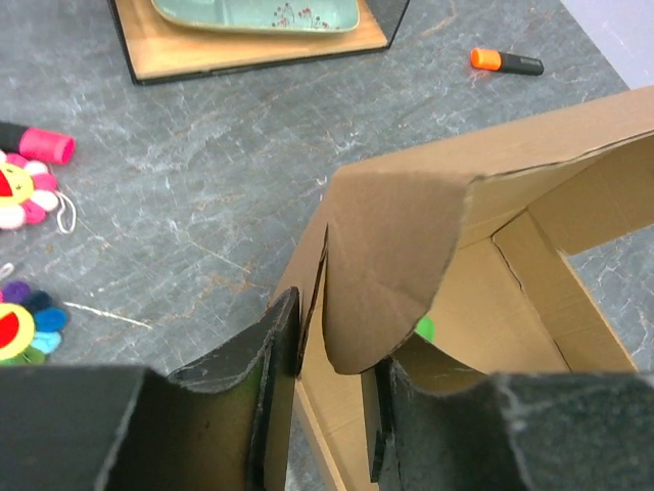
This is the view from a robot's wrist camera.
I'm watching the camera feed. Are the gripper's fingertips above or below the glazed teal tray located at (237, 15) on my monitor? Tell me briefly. The gripper's fingertips appear below the glazed teal tray located at (237, 15) in the picture.
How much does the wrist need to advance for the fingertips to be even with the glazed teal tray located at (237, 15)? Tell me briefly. About 373 mm along the axis.
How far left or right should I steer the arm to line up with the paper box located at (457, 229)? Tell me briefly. About 22 mm to the right, I think.
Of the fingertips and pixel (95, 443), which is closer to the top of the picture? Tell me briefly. The fingertips are nearer the top of the picture than pixel (95, 443).
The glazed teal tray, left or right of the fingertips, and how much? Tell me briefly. My estimate is 98 mm to the left.
